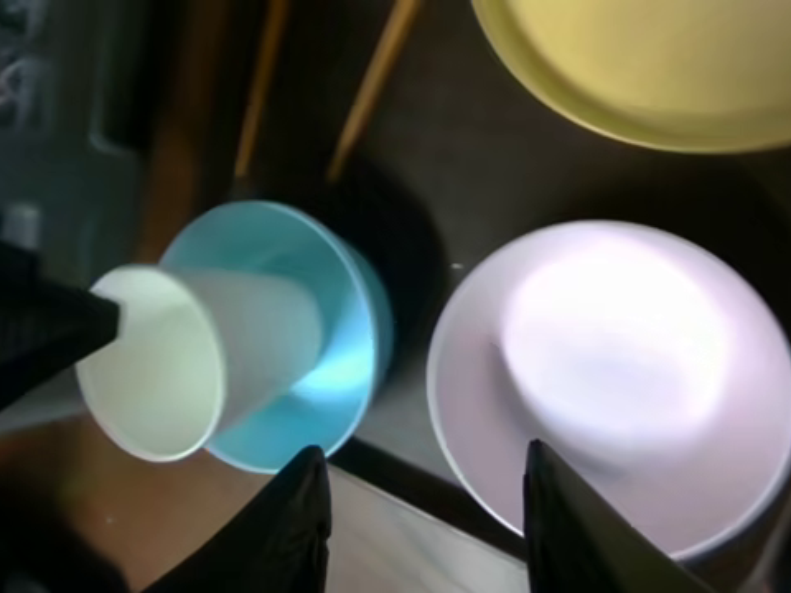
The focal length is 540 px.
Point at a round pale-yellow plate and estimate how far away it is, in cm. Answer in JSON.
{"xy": [681, 74], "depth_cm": 20.2}
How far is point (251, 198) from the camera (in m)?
0.280
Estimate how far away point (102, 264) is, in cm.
30.3
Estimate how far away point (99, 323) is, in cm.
18.7
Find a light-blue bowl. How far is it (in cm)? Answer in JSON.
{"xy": [252, 236], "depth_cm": 25.2}
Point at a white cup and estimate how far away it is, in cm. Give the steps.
Pixel: (216, 345)
Endpoints: (192, 450), (204, 270)
Apparent span = √((204 − 192)² + (450 − 270)²) = 180 px
Physical span ≈ 6.7 cm
Depth = focal length × physical span / apparent span = 540 × 6.7 / 180 = 20.1 cm
